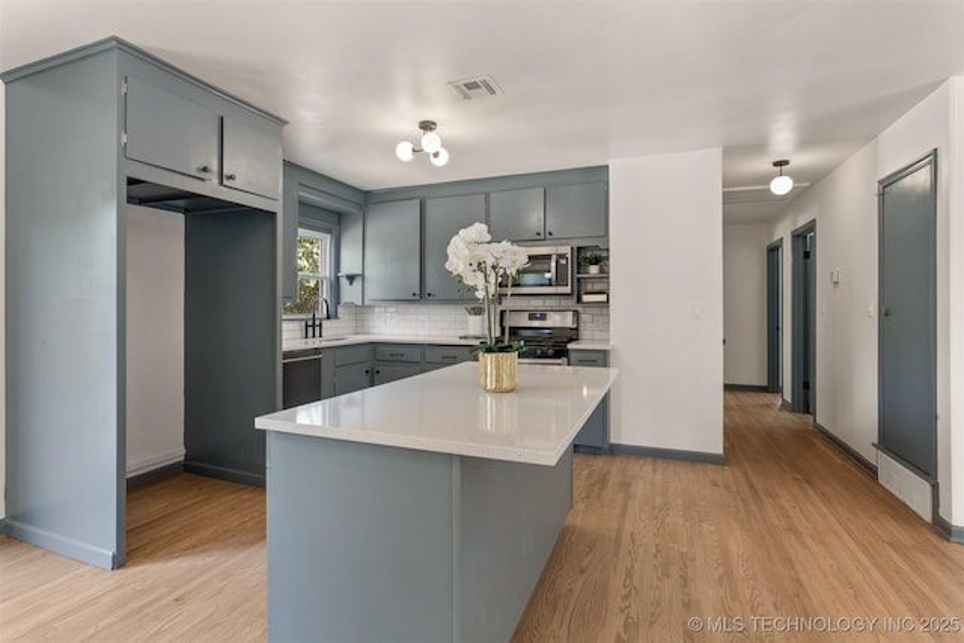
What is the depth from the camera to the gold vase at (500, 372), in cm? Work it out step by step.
Edges: (498, 351), (498, 393)
Physical size parallel to the image plane ≈ 15.8 cm
Apparent size = 393 - 351 = 42 px
Focal length ≈ 500 px
Depth = focal length · physical size / apparent size = 500 · 15.8 / 42 = 188.1 cm
